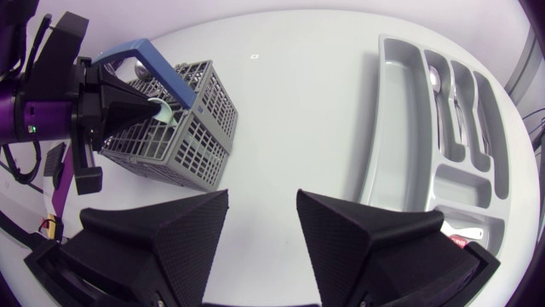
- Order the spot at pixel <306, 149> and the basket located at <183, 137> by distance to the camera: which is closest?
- The basket located at <183, 137>
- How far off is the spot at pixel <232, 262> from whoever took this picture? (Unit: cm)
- About 21.5cm
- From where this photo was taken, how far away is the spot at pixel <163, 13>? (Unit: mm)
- About 598mm
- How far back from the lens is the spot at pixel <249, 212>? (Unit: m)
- About 0.244m
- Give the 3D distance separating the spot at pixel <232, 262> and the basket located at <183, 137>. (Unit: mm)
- About 167mm
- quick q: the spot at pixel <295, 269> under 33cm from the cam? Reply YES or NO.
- YES
